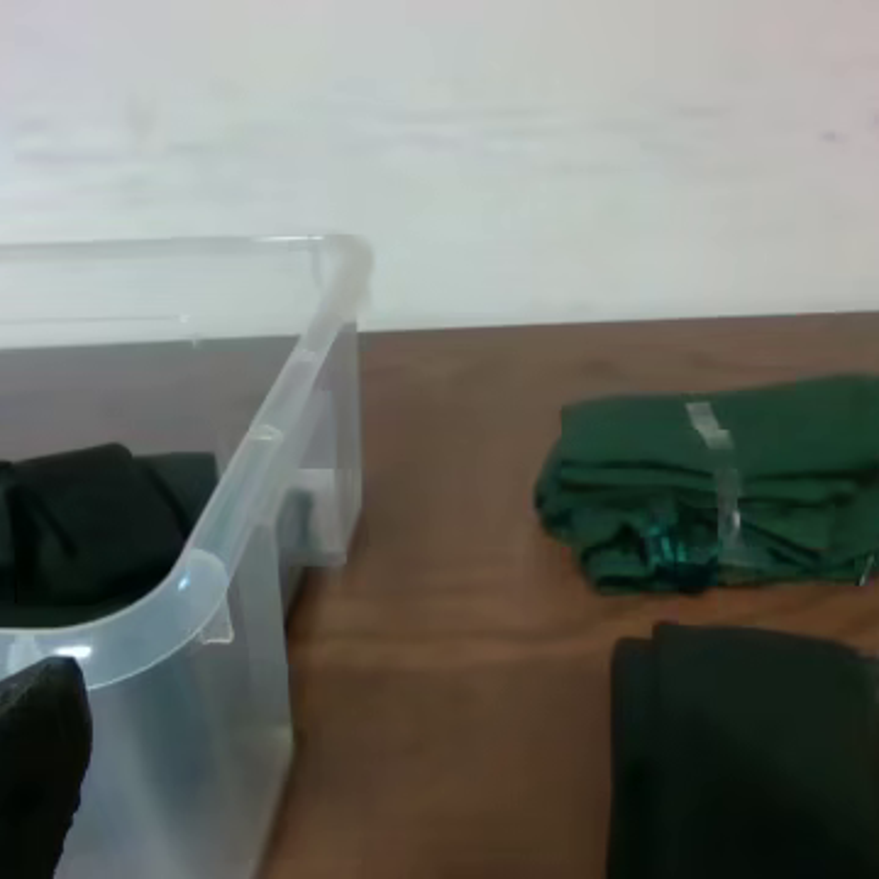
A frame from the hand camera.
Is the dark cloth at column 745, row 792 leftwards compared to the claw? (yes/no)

No

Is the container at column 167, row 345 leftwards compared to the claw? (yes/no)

Yes

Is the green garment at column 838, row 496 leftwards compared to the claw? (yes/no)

No

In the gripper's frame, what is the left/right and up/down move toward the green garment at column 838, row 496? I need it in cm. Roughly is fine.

16 right, then 10 down

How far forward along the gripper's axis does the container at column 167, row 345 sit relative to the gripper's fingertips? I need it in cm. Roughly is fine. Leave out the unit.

31

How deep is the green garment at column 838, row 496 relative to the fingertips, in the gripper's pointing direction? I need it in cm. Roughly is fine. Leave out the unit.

24

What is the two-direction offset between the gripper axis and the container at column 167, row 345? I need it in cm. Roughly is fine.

16 left, then 5 down

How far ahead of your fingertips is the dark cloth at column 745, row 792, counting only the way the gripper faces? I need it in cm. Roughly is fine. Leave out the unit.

10

